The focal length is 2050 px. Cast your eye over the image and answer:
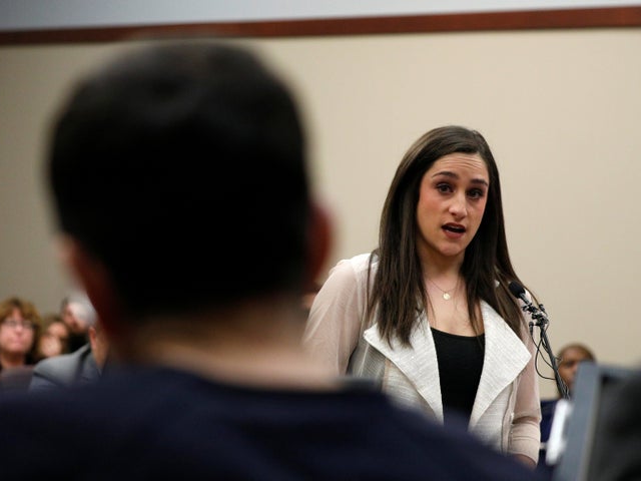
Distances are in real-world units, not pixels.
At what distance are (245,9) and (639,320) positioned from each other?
3.28 meters

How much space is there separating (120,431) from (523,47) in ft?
35.2

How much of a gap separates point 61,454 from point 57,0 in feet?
42.3

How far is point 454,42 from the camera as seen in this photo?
39.9 feet

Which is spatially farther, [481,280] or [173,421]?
[481,280]

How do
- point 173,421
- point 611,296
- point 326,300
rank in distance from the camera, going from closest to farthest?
point 173,421 → point 326,300 → point 611,296

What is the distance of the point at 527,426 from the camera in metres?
5.19

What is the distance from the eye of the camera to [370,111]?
12600mm

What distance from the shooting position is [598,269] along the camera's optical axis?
11525 mm

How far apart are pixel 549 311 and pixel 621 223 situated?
650mm

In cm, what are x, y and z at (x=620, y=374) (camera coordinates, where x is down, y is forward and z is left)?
(14, 212, -31)

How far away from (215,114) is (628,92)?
10321 millimetres

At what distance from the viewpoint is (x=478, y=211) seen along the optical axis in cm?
526

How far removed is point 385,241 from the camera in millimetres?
5183

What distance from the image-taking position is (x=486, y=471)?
1.46 m

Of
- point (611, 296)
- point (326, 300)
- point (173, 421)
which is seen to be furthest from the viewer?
point (611, 296)

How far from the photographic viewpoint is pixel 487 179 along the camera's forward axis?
5.32m

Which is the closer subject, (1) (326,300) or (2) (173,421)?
(2) (173,421)

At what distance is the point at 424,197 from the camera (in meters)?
5.21

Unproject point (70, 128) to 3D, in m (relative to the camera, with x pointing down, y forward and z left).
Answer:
(-0.08, 1.44, 0.18)

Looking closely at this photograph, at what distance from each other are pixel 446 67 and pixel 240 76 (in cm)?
1085

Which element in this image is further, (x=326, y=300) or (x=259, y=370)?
(x=326, y=300)

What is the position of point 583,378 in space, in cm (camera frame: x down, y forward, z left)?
(14, 212, -27)
